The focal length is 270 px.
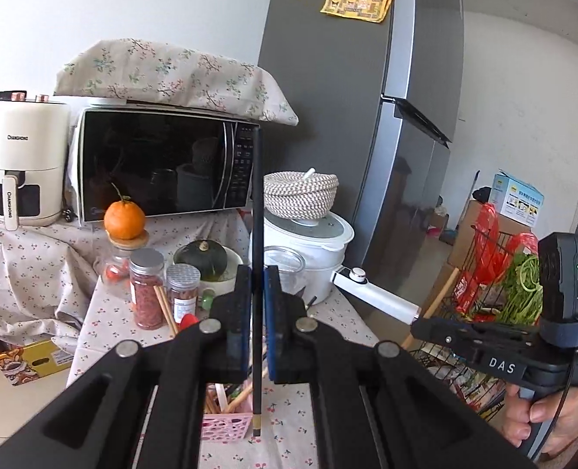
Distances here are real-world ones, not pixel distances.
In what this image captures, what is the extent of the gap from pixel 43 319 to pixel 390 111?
100.9cm

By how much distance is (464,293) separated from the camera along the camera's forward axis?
1.633ft

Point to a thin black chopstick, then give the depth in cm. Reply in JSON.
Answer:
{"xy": [257, 237], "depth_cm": 13.3}

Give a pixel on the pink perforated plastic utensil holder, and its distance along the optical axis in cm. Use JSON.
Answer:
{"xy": [224, 424], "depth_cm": 24.8}

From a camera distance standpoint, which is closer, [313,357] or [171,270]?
[313,357]

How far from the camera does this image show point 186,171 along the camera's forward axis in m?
0.573

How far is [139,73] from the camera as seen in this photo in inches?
14.81

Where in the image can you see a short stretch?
(438, 302)

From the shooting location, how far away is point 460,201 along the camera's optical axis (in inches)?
93.84

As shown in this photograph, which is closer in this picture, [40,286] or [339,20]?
[40,286]

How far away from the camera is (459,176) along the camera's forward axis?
2347mm

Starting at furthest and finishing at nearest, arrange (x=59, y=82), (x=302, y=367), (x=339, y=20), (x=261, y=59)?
(x=261, y=59), (x=339, y=20), (x=59, y=82), (x=302, y=367)

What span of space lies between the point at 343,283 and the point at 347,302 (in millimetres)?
114

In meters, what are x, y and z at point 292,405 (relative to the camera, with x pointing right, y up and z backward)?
(0.014, -0.271, -0.359)

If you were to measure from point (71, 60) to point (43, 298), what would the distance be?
52.6 centimetres

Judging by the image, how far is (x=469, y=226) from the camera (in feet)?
3.157

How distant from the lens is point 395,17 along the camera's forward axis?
0.488 m

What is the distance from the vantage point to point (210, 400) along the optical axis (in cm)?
27.0

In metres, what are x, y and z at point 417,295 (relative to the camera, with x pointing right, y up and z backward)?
(0.717, -0.350, -1.337)

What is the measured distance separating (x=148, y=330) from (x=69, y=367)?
0.408 meters
